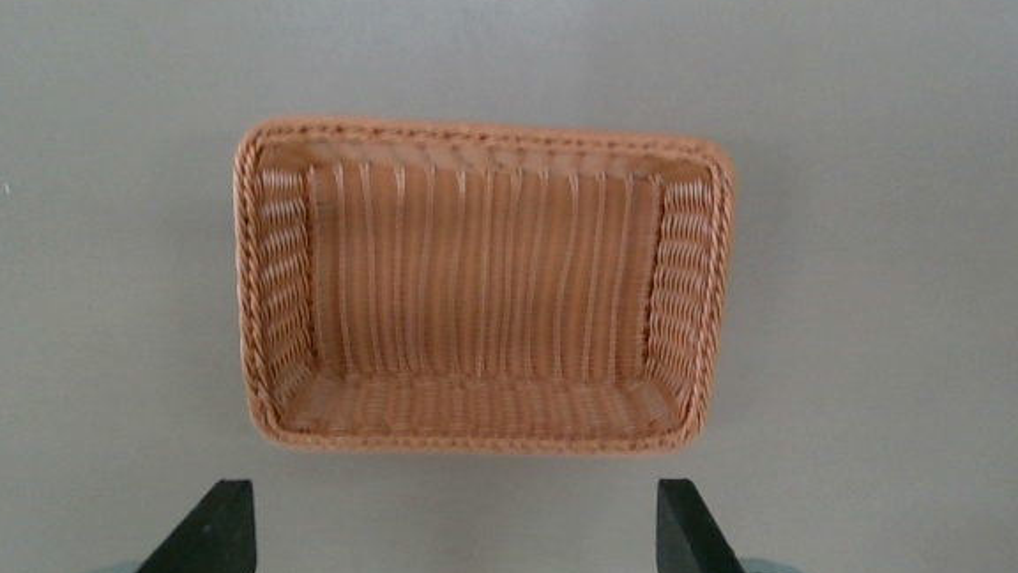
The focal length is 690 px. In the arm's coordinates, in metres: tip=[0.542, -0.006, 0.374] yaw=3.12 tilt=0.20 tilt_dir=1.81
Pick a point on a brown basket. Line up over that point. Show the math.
Brown basket: pixel (456, 285)
Going straight down, the gripper lands at: (461, 183)
Error right in the picture ~ -0.006 m
Error up in the picture ~ -0.082 m
Picture right, in the arm's axes = (cos(yaw), sin(yaw)) = (cos(3.12), sin(3.12)) = (-1.000, 0.022)
Picture up, in the arm's axes = (-sin(yaw), cos(yaw)) = (-0.022, -1.000)
Move = error right * picture right + error up * picture up = -0.006 * (-1.000, 0.022) + (-0.082) * (-0.022, -1.000) = (0.008, 0.082) m
Goal = tip + move = (0.542, -0.006) + (0.008, 0.082) = (0.550, 0.076) m
Length of the move = sqrt(0.008**2 + 0.082**2) = 0.082 m
Lined up to begin with (within 0.02 m)? 0.082 >= 0.02, so no
